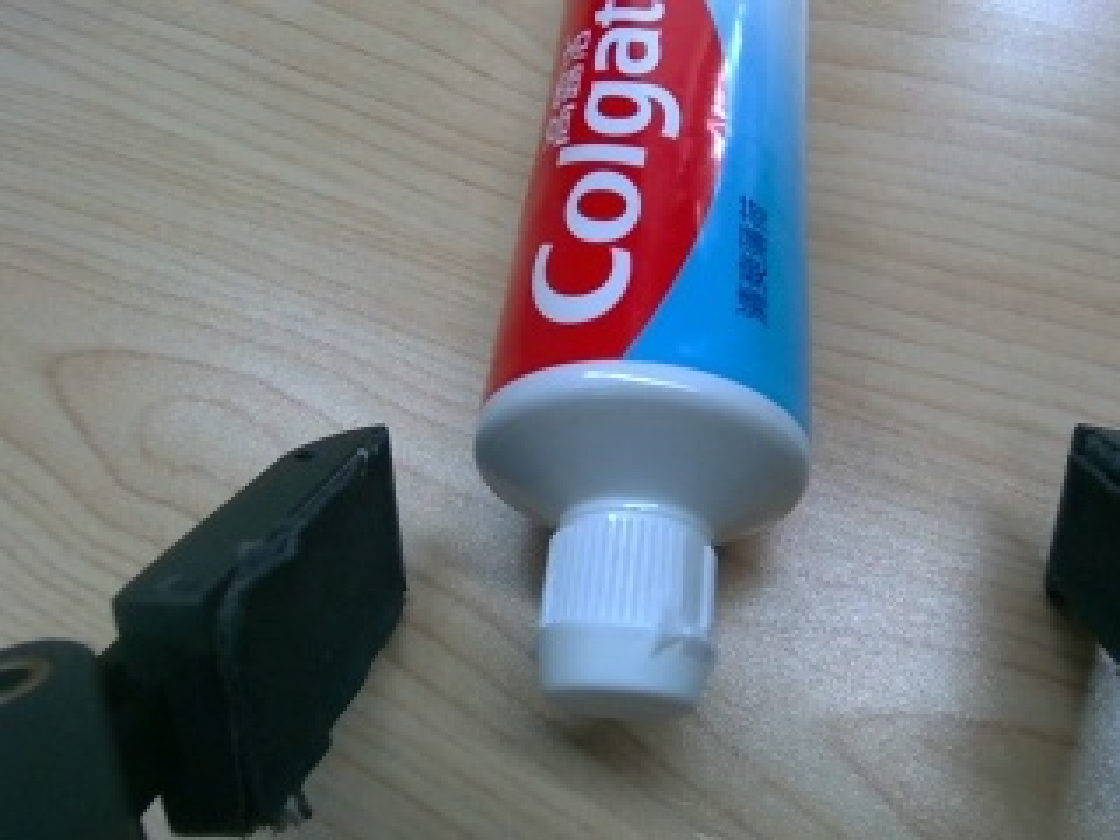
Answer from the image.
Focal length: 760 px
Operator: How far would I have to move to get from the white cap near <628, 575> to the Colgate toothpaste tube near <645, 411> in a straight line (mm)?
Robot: roughly 16 millimeters
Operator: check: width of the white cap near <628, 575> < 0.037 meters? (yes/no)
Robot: yes
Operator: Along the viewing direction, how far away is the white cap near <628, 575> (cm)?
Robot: roughly 7.3 centimeters
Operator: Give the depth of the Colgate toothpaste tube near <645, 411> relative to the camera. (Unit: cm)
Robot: roughly 7.3 centimeters
